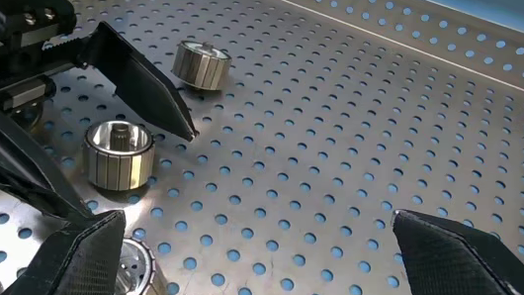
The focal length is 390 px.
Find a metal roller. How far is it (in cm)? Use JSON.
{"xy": [119, 152], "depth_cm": 19.0}
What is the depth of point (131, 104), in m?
0.211
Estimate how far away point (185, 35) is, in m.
0.316
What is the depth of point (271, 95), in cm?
27.9
